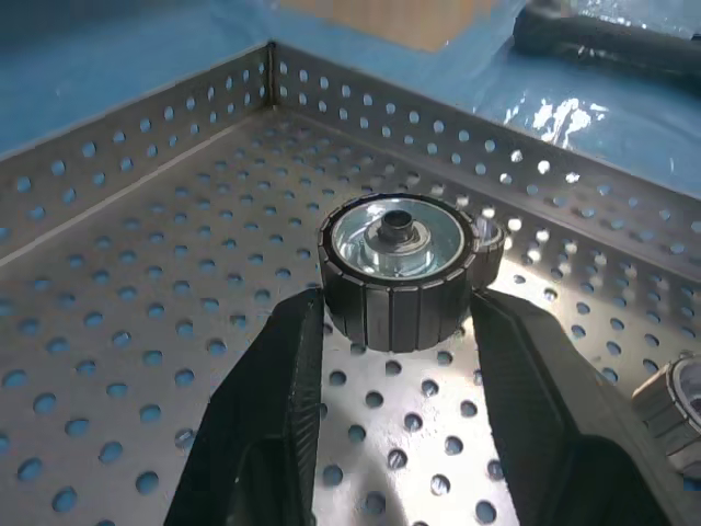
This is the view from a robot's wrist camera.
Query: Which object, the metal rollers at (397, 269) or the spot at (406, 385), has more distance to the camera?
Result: The spot at (406, 385).
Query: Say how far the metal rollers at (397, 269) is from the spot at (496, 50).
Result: ~36.9 cm.
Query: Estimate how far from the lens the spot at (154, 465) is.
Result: ~12.4 cm.
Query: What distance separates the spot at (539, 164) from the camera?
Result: ~21.5 cm.
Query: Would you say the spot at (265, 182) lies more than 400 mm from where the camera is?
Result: No.
